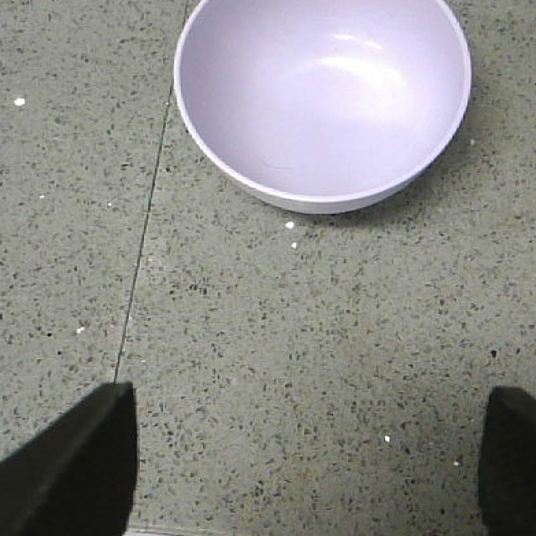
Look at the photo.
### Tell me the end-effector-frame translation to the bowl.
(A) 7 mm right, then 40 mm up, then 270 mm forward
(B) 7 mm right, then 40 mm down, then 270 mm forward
A

